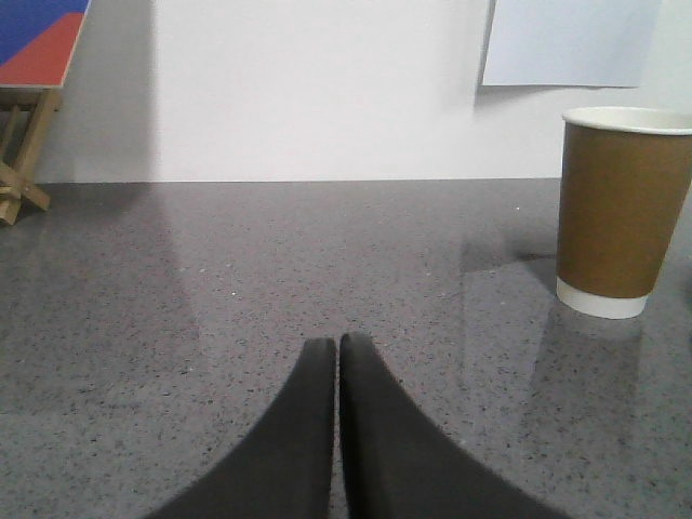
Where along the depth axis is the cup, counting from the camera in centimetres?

That's 33.1 centimetres.

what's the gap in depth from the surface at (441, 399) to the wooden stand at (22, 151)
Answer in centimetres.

Approximately 25.7 centimetres.

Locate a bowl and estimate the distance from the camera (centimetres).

I'd need a view that shows the bowl, and this one doesn't.

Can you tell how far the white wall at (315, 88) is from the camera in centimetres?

Its depth is about 63.9 centimetres.

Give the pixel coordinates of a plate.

I don't see any plate in this image.

